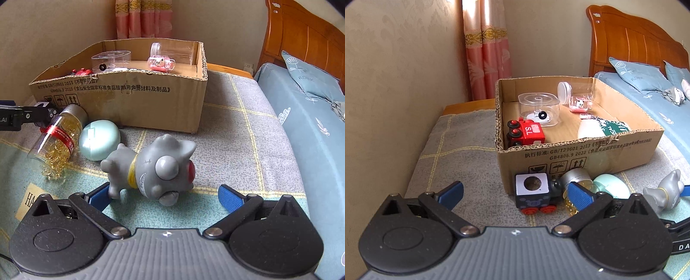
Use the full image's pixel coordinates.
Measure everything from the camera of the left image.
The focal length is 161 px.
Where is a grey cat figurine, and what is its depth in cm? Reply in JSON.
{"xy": [155, 166], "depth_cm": 10.4}
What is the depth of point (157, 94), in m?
0.162
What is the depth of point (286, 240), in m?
0.041
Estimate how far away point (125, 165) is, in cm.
11.5
